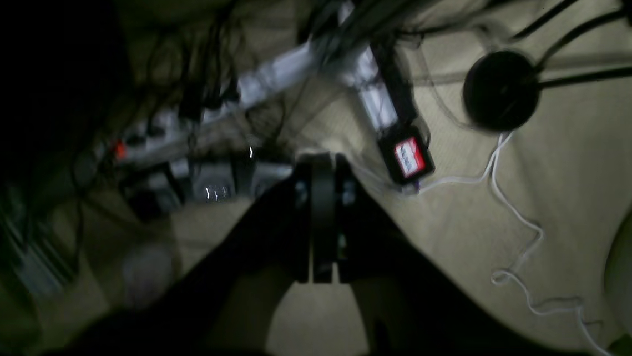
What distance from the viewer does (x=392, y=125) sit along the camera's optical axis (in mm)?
670

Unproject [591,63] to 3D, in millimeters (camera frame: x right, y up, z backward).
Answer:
(774, 323, -827)

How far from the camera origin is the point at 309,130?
0.69m

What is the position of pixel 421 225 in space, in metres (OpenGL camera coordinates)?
(0.288, -0.128, -0.818)

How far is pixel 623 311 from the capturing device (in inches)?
37.97

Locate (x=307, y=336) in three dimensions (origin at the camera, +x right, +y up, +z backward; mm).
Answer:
(-23, -411, -782)

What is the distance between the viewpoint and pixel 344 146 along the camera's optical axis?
70.6 centimetres

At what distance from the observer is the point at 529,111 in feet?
2.59

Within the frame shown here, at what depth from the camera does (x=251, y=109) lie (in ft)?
2.15

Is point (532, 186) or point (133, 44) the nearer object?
point (133, 44)

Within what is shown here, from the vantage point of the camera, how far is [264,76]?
594mm

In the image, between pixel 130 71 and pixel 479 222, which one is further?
pixel 479 222

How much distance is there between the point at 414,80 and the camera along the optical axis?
29.69 inches

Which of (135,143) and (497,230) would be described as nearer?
(135,143)

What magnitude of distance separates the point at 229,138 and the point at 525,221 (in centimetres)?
86.6

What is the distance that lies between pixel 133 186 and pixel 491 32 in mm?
923

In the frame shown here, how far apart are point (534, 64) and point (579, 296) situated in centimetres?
77.5

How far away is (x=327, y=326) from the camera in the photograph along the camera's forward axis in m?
0.78

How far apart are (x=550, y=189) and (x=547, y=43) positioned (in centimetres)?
40.9

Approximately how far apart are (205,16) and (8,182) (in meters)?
0.48

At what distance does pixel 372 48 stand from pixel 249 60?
0.846 ft
